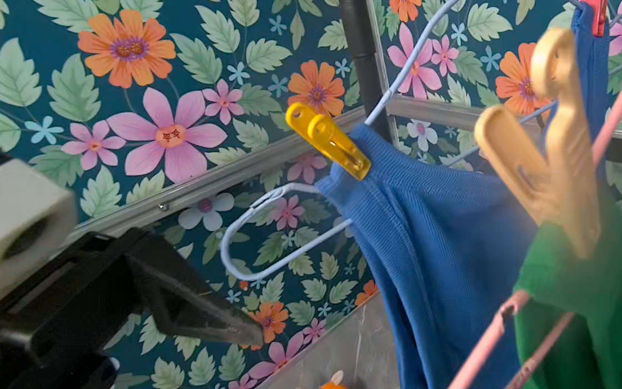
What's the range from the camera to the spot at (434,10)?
57.7 cm

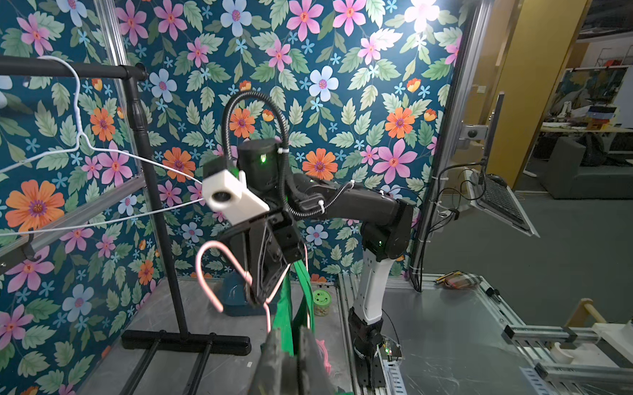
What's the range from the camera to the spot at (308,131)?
82.6 cm

